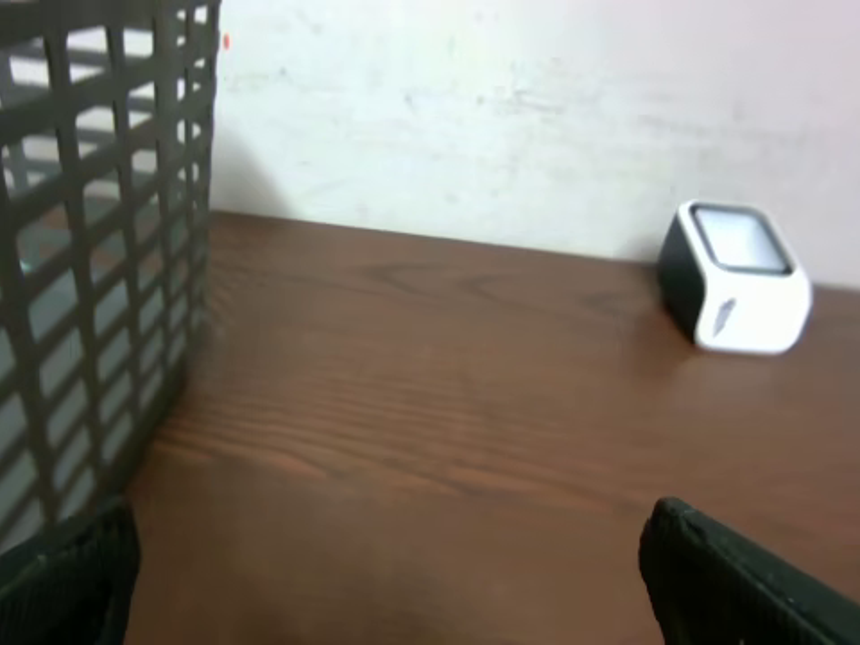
finger alignment to the grey basket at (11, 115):
left 93 millimeters and up 55 millimeters
